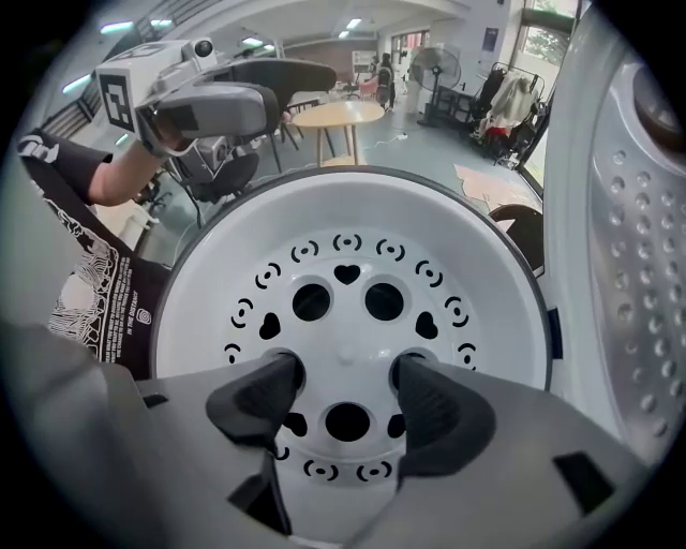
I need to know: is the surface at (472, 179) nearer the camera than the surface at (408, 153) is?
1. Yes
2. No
1.

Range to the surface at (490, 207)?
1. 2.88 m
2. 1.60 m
2.

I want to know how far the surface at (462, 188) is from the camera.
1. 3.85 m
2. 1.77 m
2.

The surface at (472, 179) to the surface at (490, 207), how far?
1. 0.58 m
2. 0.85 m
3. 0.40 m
1.

